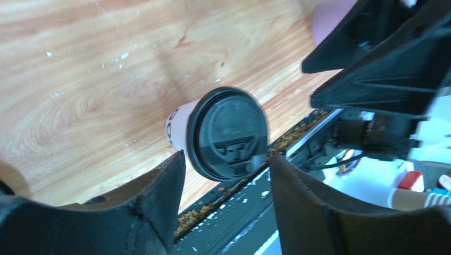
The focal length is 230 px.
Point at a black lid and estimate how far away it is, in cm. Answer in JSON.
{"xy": [227, 127], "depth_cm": 20.6}
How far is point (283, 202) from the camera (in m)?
0.11
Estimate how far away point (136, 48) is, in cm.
27.1
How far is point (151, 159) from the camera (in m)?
0.29
